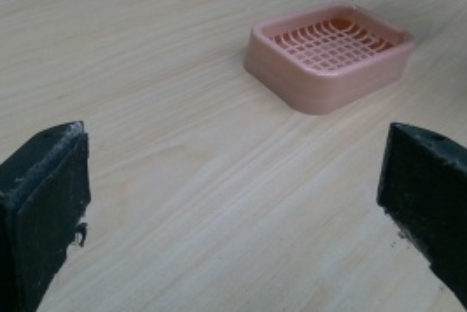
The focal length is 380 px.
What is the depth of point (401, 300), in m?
0.18
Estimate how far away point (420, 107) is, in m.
0.29
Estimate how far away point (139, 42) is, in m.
0.33
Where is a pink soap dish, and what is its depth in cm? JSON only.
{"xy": [327, 53], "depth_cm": 30.7}
